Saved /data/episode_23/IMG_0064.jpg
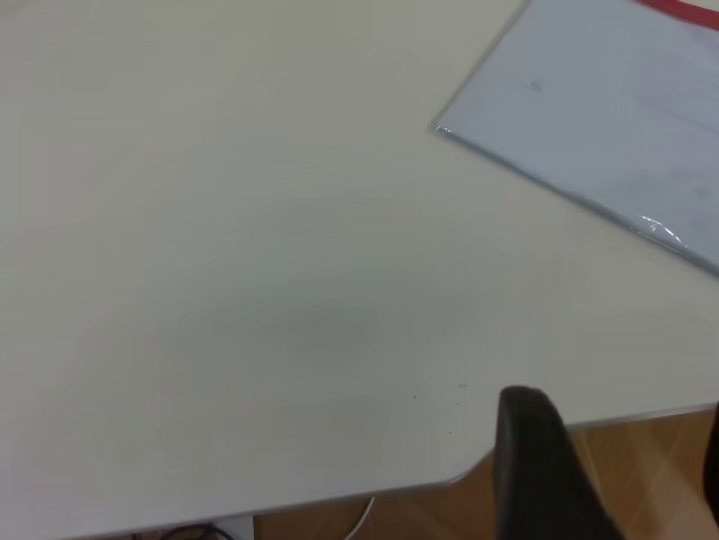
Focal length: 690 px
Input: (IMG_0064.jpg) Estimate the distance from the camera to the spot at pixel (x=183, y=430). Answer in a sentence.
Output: The distance from the camera to the spot at pixel (x=183, y=430) comes out to 459 millimetres.
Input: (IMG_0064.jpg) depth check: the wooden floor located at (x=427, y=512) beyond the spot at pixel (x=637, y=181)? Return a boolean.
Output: True
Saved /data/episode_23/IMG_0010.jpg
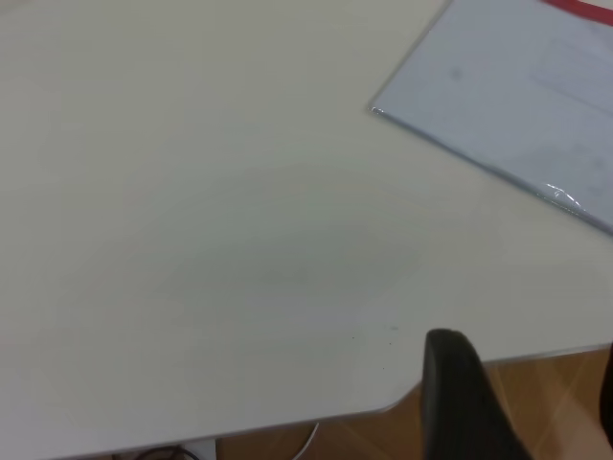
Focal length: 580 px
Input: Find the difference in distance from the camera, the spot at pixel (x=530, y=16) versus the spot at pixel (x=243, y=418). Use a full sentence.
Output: Seen from the camera, the spot at pixel (x=530, y=16) lies further off than the spot at pixel (x=243, y=418) by about 167 millimetres.
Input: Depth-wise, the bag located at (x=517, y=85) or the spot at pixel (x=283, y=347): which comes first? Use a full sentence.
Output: In this photo, of the bag located at (x=517, y=85) and the spot at pixel (x=283, y=347), the one closer to the camera is the spot at pixel (x=283, y=347).
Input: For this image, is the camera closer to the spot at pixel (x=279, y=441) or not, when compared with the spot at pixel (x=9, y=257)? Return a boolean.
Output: False
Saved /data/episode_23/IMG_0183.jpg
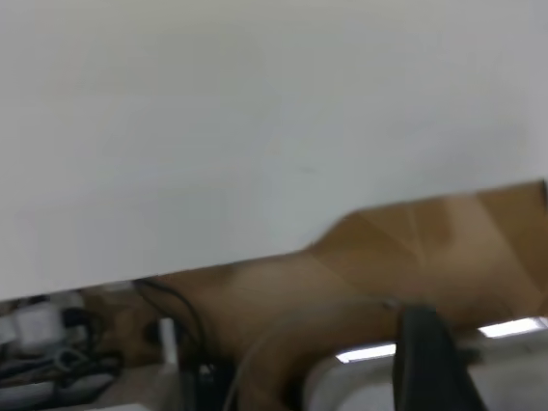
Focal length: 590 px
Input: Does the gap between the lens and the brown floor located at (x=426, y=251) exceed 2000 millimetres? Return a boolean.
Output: False
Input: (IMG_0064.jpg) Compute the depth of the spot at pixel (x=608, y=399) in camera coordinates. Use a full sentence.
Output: Relative to the camera, the spot at pixel (x=608, y=399) sits at a depth of 473 millimetres.
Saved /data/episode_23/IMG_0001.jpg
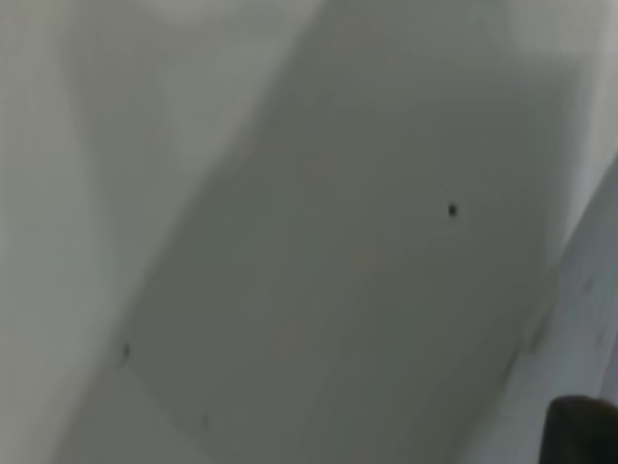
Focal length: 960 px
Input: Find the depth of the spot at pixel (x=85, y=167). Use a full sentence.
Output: Along the camera's viewing axis, the spot at pixel (x=85, y=167) is 268 millimetres out.
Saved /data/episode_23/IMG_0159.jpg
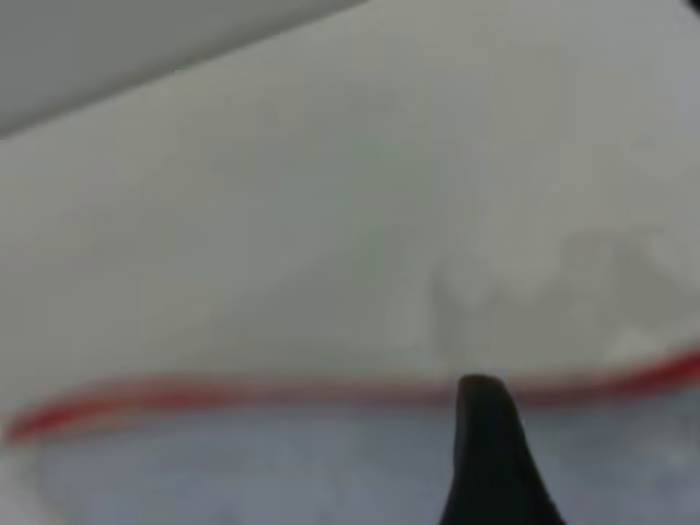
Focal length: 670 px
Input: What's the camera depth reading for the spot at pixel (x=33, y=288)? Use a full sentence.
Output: The estimated depth of the spot at pixel (x=33, y=288) from the camera is 369 millimetres.
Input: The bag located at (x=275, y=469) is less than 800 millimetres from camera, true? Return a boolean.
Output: True
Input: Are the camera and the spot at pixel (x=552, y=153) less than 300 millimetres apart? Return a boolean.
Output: False
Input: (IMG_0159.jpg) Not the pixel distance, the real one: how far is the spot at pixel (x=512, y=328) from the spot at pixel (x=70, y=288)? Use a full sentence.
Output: The spot at pixel (x=70, y=288) lies at a distance from the spot at pixel (x=512, y=328) of about 246 millimetres.
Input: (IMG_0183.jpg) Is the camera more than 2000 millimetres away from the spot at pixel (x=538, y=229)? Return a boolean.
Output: False
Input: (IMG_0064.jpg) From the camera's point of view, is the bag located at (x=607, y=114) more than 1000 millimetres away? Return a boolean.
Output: False
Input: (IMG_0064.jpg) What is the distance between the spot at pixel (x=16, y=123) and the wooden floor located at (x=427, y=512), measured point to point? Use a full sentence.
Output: Between the spot at pixel (x=16, y=123) and the wooden floor located at (x=427, y=512), the distance is 924 millimetres.
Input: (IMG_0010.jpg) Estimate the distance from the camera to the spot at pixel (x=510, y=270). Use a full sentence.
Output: Relative to the camera, the spot at pixel (x=510, y=270) sits at a depth of 497 millimetres.
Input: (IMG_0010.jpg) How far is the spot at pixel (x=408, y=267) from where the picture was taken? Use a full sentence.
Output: Measured from the camera, the spot at pixel (x=408, y=267) is 497 millimetres away.
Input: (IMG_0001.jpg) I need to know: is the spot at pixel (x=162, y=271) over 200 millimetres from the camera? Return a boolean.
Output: True
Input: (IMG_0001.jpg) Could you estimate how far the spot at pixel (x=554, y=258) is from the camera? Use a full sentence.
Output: The distance from the camera to the spot at pixel (x=554, y=258) is 370 millimetres.
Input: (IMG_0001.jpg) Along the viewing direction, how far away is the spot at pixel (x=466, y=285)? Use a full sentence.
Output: The z-distance from the camera to the spot at pixel (x=466, y=285) is 341 millimetres.
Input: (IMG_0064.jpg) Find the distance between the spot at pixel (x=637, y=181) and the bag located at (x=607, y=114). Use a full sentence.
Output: From the spot at pixel (x=637, y=181) to the bag located at (x=607, y=114) it is 67 millimetres.
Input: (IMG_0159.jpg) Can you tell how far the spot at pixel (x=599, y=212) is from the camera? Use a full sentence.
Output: Seen from the camera, the spot at pixel (x=599, y=212) lies at a depth of 414 millimetres.
